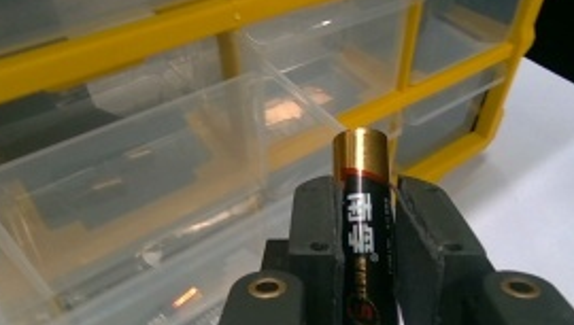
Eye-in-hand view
estimated depth of the battery at pixel (366, 232) (centimeters) = 9.5
the spot at pixel (534, 156) range from camera (centimeters) = 43.9
depth reading for the spot at pixel (247, 32) (centimeters) = 21.0
